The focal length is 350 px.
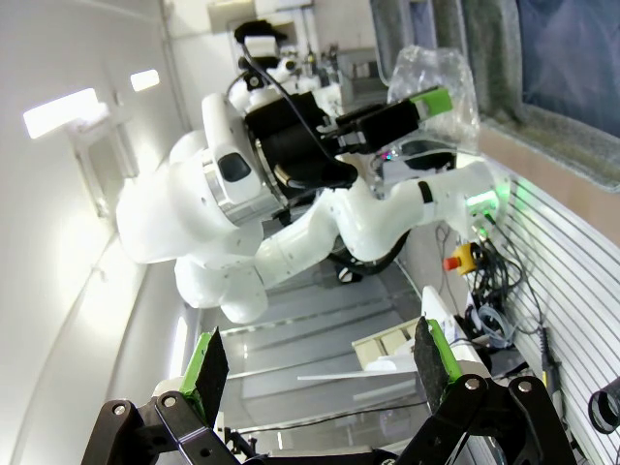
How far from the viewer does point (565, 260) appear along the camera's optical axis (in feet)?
1.871

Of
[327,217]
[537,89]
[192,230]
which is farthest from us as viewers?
[327,217]

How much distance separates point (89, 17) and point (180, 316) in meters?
3.087

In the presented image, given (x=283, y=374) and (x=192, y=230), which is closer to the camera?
(x=192, y=230)

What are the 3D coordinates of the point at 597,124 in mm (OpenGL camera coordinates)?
(333, 137, -291)

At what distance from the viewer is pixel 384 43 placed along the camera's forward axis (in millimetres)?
707

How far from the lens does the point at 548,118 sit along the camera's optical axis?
0.372m

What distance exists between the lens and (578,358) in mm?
549

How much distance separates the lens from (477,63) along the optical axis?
0.407 meters

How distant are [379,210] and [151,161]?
3424mm

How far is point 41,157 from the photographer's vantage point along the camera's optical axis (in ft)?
5.675

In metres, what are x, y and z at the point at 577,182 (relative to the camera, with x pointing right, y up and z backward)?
(0.349, 0.078, -0.359)

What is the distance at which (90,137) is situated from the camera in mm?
2360

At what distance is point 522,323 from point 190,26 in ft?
18.388

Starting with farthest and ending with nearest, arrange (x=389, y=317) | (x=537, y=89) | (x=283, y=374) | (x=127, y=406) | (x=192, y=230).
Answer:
(x=389, y=317) > (x=283, y=374) > (x=537, y=89) > (x=192, y=230) > (x=127, y=406)

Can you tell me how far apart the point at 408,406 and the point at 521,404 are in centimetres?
326.6

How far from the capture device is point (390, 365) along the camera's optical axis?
0.931 meters

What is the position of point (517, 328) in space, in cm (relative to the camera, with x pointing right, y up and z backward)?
(52.7, -21.5, -76.5)

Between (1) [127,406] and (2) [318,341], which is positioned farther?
(2) [318,341]

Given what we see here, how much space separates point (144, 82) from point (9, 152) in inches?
100.96

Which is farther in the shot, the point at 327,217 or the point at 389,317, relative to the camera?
the point at 389,317

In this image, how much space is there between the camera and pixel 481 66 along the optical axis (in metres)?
0.410

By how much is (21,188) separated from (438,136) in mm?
2142
